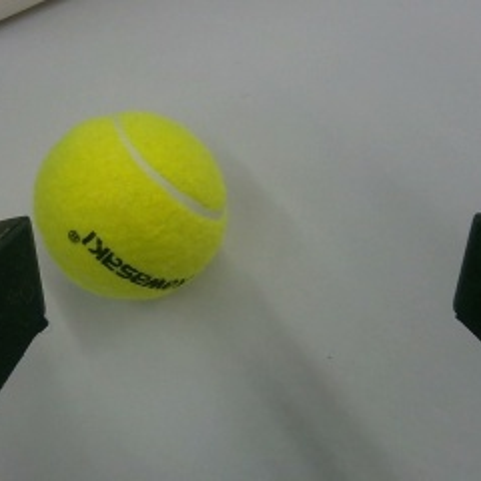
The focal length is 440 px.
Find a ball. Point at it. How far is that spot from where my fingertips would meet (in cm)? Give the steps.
Where the fingertips would meet: at (251, 273), depth ~ 11.2 cm
Ball: at (131, 205), depth ~ 12.6 cm
Ahead = object depth - fingertip depth = 12.6 - 11.2 = 1.4 cm
Right of the fingertips ~ -3.4 cm
Down from the fingertips ~ -1.9 cm
Total distance = sqrt(ahead**2 + right**2 + down**2) = sqrt(1.4**2 + (-3.4)**2 + (-1.9)**2) = 4.1 cm
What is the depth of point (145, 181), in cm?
12.8
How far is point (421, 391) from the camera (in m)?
0.156
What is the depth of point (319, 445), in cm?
14.9
